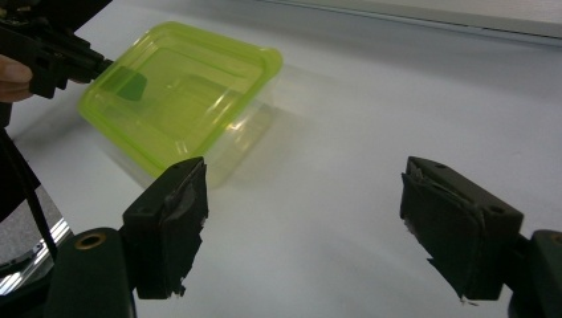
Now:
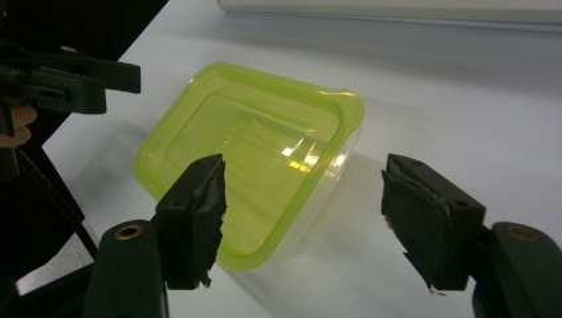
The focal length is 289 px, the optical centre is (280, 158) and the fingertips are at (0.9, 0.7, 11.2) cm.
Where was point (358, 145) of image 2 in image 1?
[277, 100]
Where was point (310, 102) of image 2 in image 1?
[243, 59]
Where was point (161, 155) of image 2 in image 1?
[108, 97]
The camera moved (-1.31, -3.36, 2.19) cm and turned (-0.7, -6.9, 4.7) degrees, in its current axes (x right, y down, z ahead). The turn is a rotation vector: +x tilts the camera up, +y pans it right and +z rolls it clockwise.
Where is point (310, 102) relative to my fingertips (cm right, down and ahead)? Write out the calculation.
In image 1: (243, 59)
Lens distortion: small
Corrected for the turn = (243, 59) rotated by (0.7, 6.9, -4.7) degrees = (270, 58)
Parallax in y = 58 - 102 = -44 px
Pixels from centre = 58 - 158 = -100 px
Depth = (focal length * move down - pixels from centre * move ahead) / parallax = (289 * (-3.36) - (-100) * 2.19) / (-44) = (-971.04 - (-219)) / (-44) = -752.04 / (-44) = 17.1 cm
Right of the camera = (x - centre x) * depth / focal length = (310 - 280) * 17.1 / 289 = 1.8 cm
Down from the camera = (y - centre y) * depth / focal length = (102 - 158) * 17.1 / 289 = -3.3 cm
Offset = (right, down, depth) - fingertips = (1.8, -3.3, 17.1) - (0.9, 0.7, 11.2) = (0.9, -4.0, 5.9) cm
Would closing now pinch that exact spot? no
